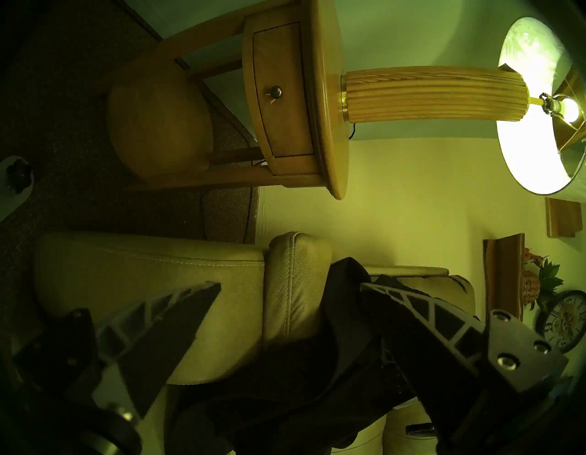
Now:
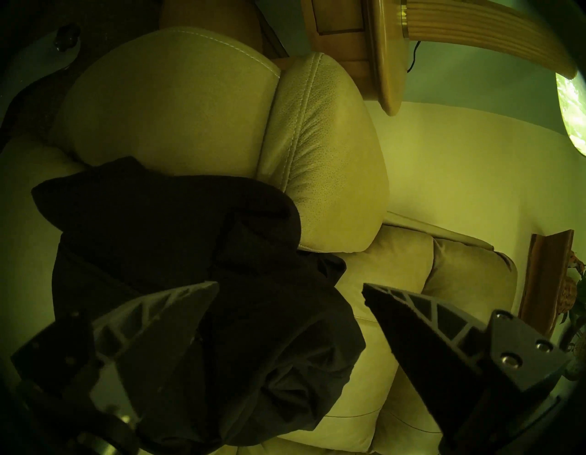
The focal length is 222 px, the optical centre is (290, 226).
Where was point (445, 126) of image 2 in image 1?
[387, 159]
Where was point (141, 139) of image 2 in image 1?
hidden
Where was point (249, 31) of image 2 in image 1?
[197, 112]
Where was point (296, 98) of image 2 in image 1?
[283, 288]
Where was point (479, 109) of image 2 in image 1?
[415, 137]
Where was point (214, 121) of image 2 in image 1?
[229, 330]
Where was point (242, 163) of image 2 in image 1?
[252, 344]
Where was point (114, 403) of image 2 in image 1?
on the gripper
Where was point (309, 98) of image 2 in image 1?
[292, 286]
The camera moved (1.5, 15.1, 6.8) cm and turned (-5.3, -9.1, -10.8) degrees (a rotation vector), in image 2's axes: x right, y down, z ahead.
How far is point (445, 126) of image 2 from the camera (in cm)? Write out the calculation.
Match in image 1: (387, 159)
Lens distortion: too large to triangulate
Estimated depth ≈ 105.9 cm
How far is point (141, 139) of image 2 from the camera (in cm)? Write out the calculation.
Match in image 1: hidden, so can't triangulate
Estimated depth ≈ 15.1 cm
